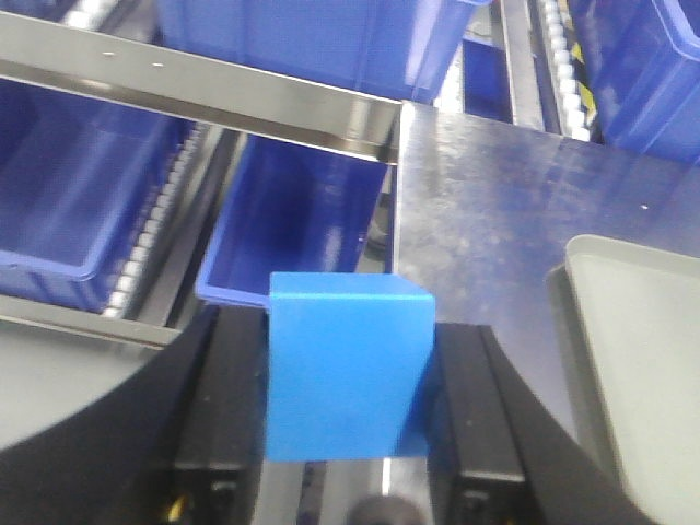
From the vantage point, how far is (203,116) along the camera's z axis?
649 millimetres

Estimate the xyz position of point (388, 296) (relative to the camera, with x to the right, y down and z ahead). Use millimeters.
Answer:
(10, 11, 105)

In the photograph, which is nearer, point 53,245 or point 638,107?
point 638,107

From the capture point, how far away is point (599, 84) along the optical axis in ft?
2.290

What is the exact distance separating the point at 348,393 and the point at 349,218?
1045 mm

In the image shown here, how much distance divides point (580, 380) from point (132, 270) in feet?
2.780

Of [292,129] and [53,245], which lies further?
[53,245]

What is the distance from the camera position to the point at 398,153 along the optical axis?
21.17 inches

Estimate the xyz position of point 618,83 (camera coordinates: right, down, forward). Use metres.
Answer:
(0.337, -0.185, 0.651)

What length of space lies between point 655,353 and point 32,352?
104.0 centimetres

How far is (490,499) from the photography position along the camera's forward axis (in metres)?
0.076

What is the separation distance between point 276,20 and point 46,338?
0.824 meters

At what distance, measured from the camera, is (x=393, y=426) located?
0.382ft

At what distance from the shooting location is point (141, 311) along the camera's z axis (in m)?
1.046

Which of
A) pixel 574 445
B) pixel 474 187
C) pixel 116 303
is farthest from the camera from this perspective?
pixel 116 303

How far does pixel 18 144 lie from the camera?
109.7 centimetres

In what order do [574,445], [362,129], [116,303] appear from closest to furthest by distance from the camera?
[574,445], [362,129], [116,303]

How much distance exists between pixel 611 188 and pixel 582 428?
11.69 inches

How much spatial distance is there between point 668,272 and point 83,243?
929 millimetres

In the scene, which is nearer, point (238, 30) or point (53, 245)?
point (238, 30)

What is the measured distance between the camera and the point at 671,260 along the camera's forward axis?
0.468 m

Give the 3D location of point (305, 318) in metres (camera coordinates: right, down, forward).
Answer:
(-0.006, 0.016, 0.105)

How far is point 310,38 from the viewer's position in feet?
1.899
